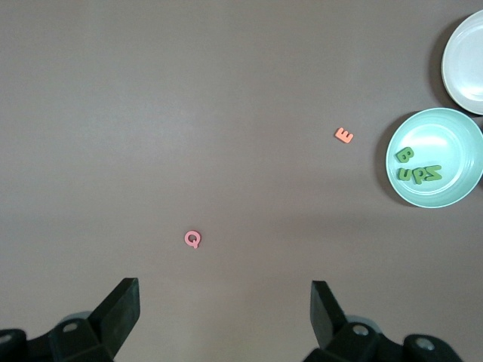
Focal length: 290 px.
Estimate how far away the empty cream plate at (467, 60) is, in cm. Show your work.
Real size ≈ 15.7 cm
Opposite edges: (461, 22), (461, 107)
Apparent size = 107 - 22 = 85 px
Distance = focal length · real size / apparent size = 290 · 15.7 / 85 = 53.6 cm
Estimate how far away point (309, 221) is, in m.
0.619
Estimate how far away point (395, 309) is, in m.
0.642
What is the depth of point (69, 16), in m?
0.571
